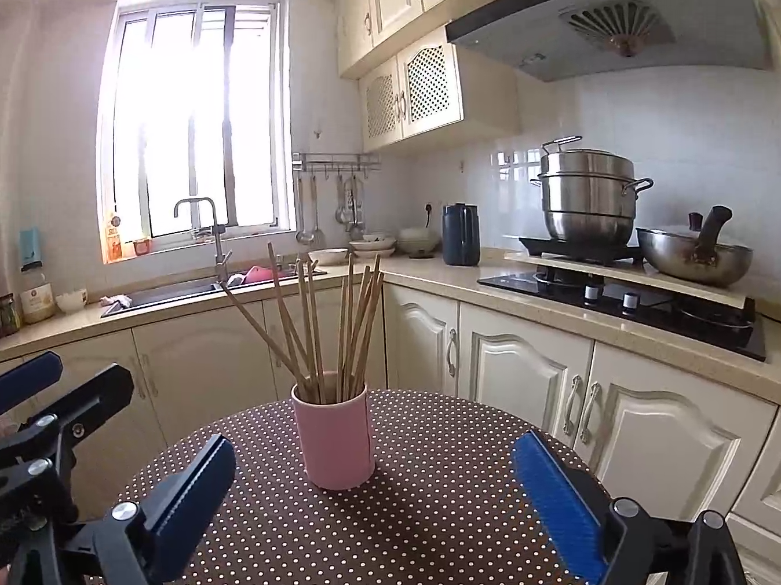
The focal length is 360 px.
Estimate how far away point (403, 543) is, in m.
0.292
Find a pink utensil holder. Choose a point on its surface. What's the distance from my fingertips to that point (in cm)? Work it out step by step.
Where the fingertips would meet: at (379, 432), depth ≈ 12.9 cm
Pink utensil holder: at (336, 437), depth ≈ 34.7 cm
Ahead = object depth − fingertip depth = 34.7 − 12.9 = 21.8 cm
Right of the fingertips ≈ -4.1 cm
Down from the fingertips ≈ 6.7 cm
Distance = √(ahead² + right² + down²) = √(21.8² + (-4.1)² + 6.7²) = 23.2 cm
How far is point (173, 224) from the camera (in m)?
1.423
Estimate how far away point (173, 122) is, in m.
1.271
